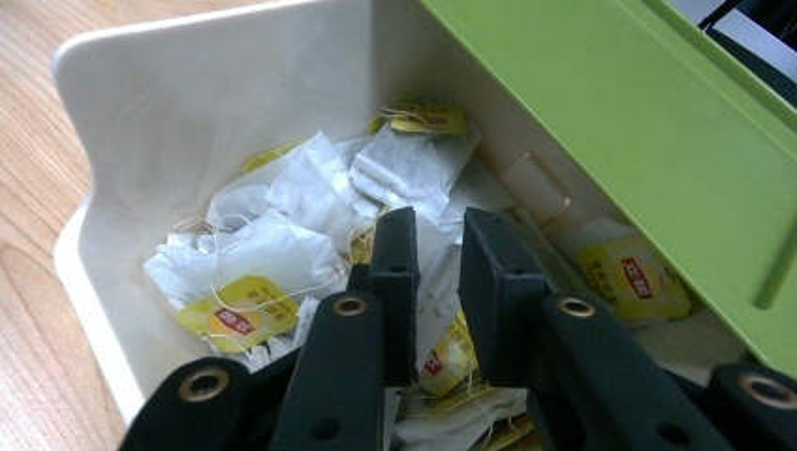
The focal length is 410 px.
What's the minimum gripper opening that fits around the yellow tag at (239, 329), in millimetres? Somewhere near 19 mm.
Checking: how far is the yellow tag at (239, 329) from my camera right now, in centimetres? It's 12.6 cm away.
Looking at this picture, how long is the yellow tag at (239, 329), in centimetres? close to 2.8 cm
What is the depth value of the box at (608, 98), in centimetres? I'd estimate 11.6 cm.
